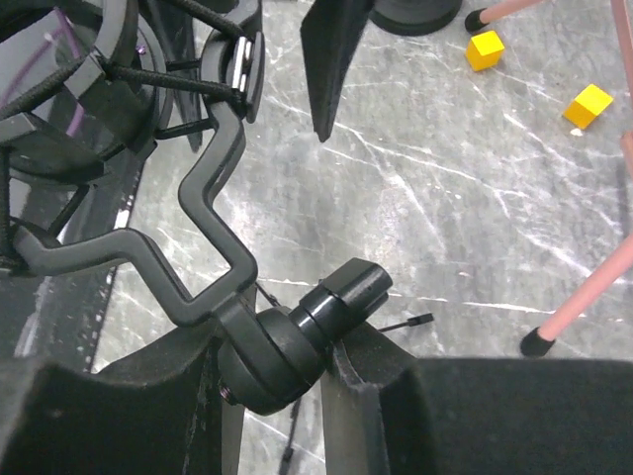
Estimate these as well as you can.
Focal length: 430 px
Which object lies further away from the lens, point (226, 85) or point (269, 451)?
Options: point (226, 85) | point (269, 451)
point (269, 451)
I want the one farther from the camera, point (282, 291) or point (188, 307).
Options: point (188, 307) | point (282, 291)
point (282, 291)
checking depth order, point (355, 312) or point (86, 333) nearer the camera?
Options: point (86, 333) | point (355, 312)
point (355, 312)
